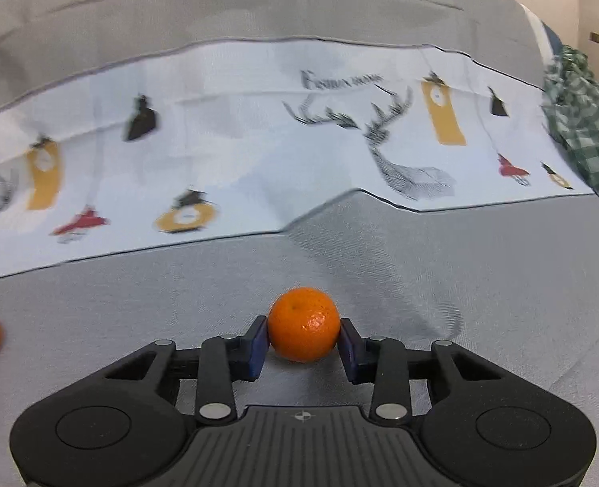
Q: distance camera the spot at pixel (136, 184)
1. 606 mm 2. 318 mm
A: 2. 318 mm
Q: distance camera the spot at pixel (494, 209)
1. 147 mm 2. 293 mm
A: 2. 293 mm
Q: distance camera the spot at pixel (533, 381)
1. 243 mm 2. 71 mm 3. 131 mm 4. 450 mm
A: 3. 131 mm
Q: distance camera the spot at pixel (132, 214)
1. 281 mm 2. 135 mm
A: 1. 281 mm
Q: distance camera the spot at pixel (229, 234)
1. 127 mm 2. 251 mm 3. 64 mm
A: 2. 251 mm
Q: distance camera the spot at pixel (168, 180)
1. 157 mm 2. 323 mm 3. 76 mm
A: 2. 323 mm
